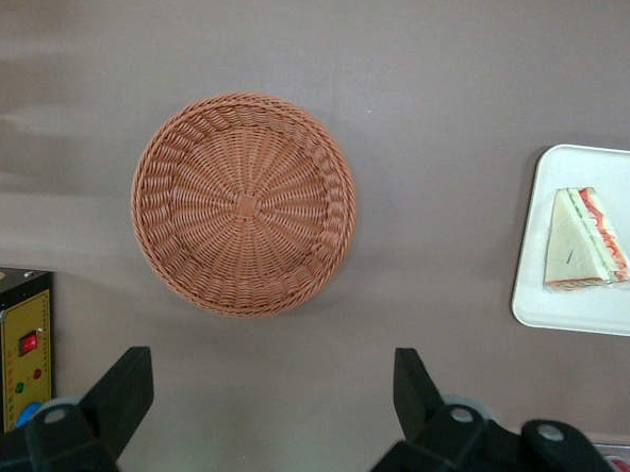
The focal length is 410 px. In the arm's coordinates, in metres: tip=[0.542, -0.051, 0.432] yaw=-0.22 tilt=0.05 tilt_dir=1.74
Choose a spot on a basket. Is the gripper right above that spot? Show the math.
Basket: pixel (244, 196)
Where the gripper would land: (303, 224)
Gap right in the picture ≈ -0.081 m
Gap up in the picture ≈ 0.041 m
Picture right, in the arm's axes = (cos(yaw), sin(yaw)) = (cos(-0.22), sin(-0.22)) = (0.976, -0.218)
Picture up, in the arm's axes = (-sin(yaw), cos(yaw)) = (0.218, 0.976)
Move = gap right × picture right + gap up × picture up = -0.081 × (0.976, -0.218) + 0.041 × (0.218, 0.976) = (-0.070, 0.058) m
Target = tip + move = (0.542, -0.051) + (-0.070, 0.058) = (0.472, 0.007) m
Length of the move = √((-0.070)² + 0.058²) = 0.091 m
Lined up (within 0.02 m)? 0.091 ≥ 0.02, so no
